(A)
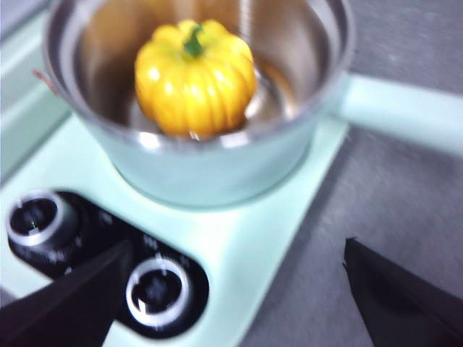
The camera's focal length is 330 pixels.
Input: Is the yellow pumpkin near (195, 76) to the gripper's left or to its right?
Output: left
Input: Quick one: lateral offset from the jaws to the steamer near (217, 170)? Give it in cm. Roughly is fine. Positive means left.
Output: 1
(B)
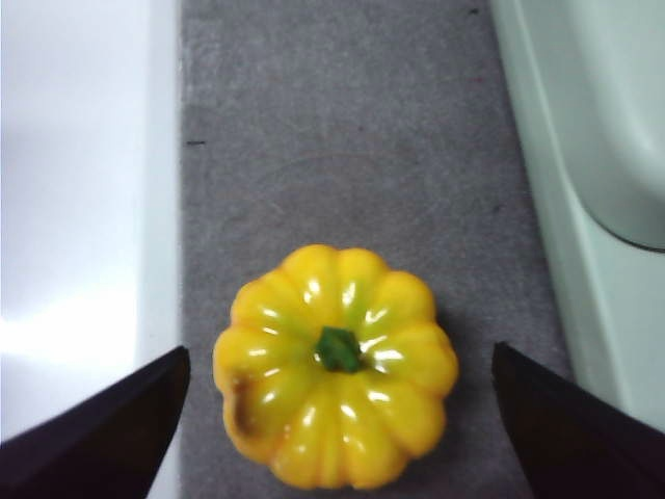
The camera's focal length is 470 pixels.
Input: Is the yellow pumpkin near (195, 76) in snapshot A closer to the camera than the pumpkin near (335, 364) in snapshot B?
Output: No
